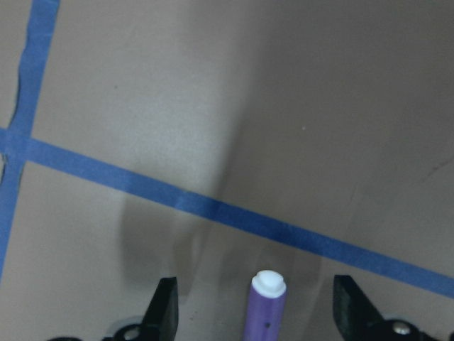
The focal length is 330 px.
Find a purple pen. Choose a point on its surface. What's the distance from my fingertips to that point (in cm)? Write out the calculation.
Where the fingertips would meet: at (254, 289), depth ≈ 16.0 cm
Purple pen: at (268, 288), depth ≈ 14.4 cm
Forward = object depth − fingertip depth = 14.4 − 16.0 = -1.6 cm
Right of the fingertips ≈ 0.5 cm
Down from the fingertips ≈ -0.6 cm
Total distance = √(forward² + right² + down²) = √((-1.6)² + 0.5² + (-0.6)²) = 1.8 cm
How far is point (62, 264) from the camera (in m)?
0.152
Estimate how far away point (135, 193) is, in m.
0.144
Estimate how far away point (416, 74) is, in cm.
13.2
